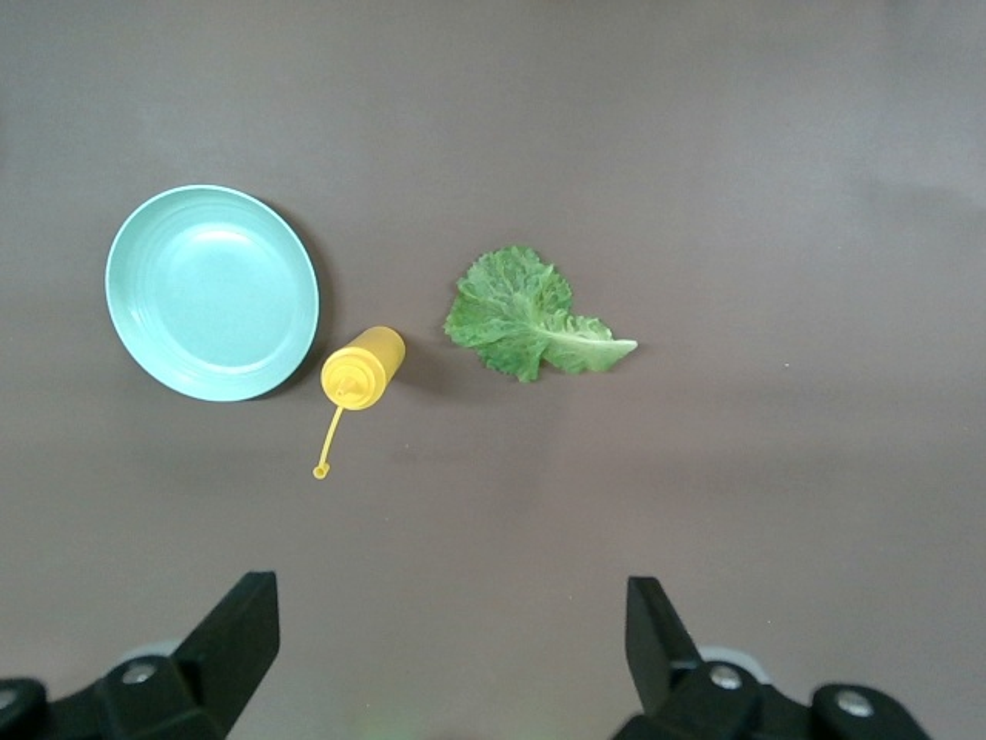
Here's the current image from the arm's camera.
If this photo were mirrored top-to-bottom, would the green lettuce leaf appear on the left or right of the yellow squeeze bottle seen at (359,373)?
Answer: Right.
In a mirror-image copy of this picture, where would the green lettuce leaf be relative to the yellow squeeze bottle seen at (359,373): right or left?
Answer: Left.
